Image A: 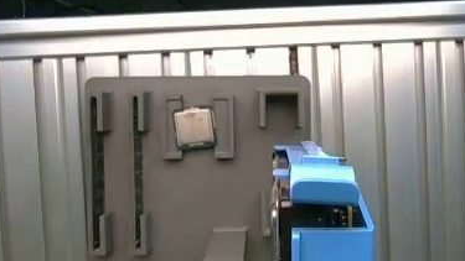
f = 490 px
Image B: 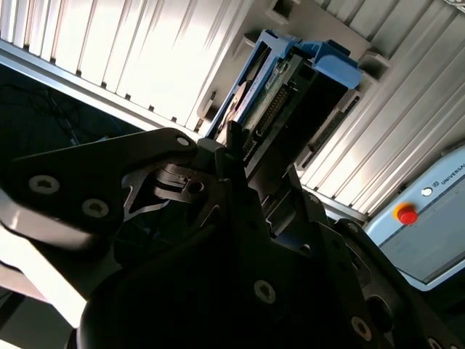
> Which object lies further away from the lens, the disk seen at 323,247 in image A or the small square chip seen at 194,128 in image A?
The small square chip
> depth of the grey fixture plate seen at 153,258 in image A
Approximately 45.5 cm
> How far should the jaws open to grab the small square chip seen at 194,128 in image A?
Approximately 3.4 cm
